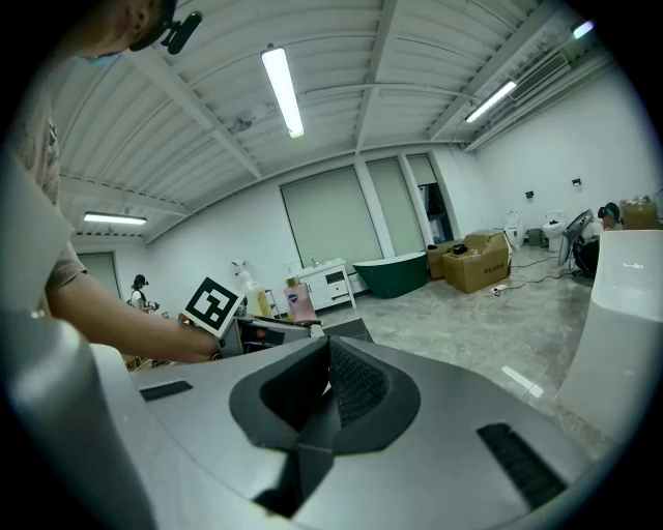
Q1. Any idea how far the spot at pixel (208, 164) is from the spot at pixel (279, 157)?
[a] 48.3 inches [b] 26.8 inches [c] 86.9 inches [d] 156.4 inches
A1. [a] 48.3 inches

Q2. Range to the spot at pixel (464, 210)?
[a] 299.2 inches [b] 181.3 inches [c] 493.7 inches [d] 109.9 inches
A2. [d] 109.9 inches

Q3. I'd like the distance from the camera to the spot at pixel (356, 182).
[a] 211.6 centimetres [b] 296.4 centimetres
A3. [b] 296.4 centimetres

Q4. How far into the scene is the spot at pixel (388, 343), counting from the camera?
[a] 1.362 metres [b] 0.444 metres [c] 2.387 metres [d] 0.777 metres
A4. [a] 1.362 metres

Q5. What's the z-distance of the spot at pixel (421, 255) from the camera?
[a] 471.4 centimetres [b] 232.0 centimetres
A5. [b] 232.0 centimetres

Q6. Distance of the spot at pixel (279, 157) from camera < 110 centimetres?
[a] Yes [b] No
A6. [b] No

